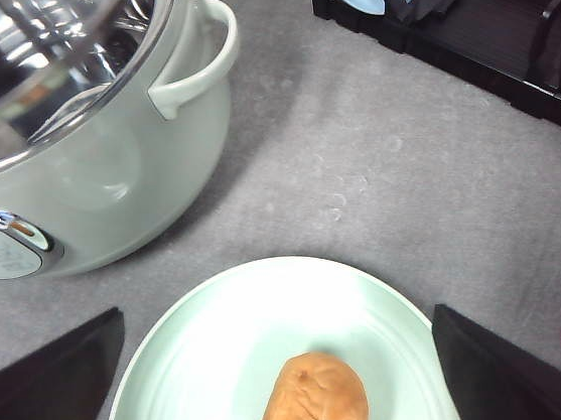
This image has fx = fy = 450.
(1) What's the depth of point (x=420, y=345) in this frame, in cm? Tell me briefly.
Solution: The camera is separated from point (x=420, y=345) by 26.3 centimeters.
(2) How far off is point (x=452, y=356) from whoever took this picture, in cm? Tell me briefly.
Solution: From the viewpoint of this photo, point (x=452, y=356) is 11.0 centimeters away.
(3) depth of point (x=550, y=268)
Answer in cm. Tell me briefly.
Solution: Along the camera's viewing axis, point (x=550, y=268) is 28.6 centimeters out.
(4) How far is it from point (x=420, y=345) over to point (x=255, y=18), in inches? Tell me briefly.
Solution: Measured point to point, point (x=420, y=345) and point (x=255, y=18) are 13.0 inches apart.
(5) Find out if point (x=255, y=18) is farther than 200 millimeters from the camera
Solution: yes
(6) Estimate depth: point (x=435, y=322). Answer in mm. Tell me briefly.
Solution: Along the camera's viewing axis, point (x=435, y=322) is 125 millimeters out.
